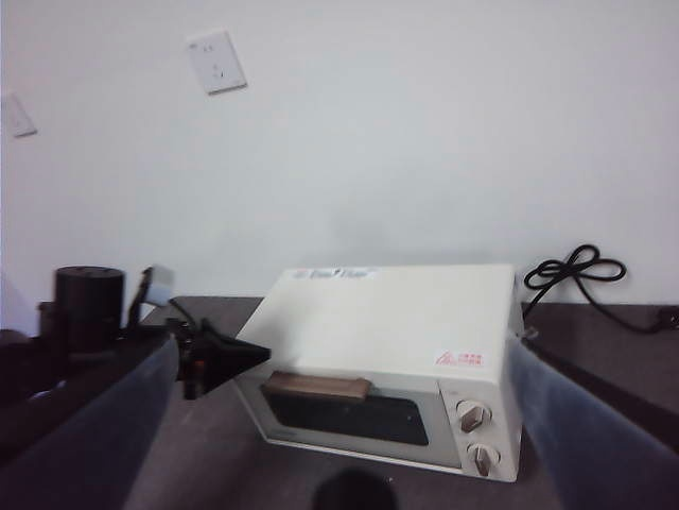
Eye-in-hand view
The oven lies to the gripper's right.
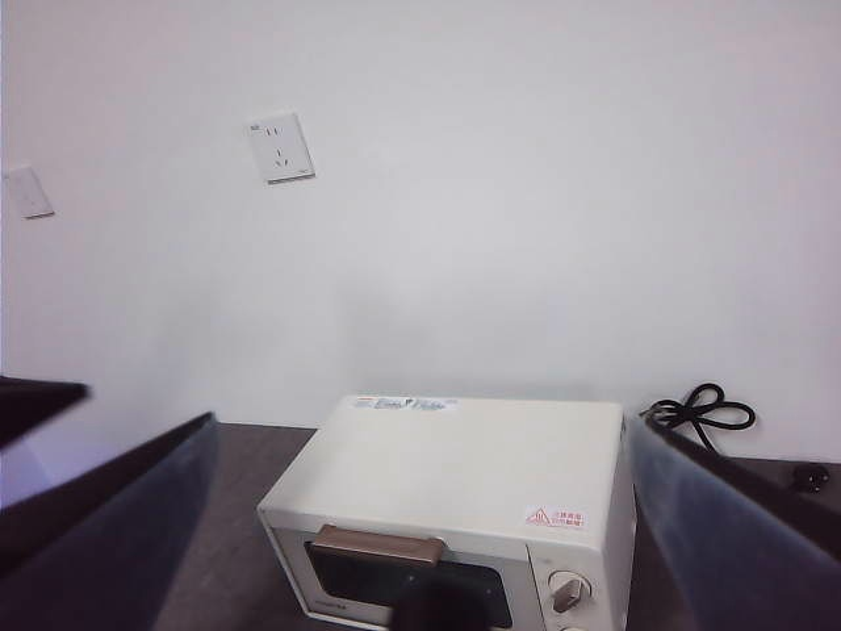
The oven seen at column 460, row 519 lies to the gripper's right.
